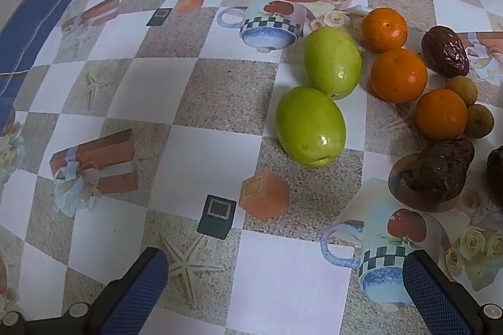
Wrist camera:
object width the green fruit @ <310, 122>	3.7 centimeters
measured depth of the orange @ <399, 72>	16.2 centimeters
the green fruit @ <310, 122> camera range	14.8 centimeters
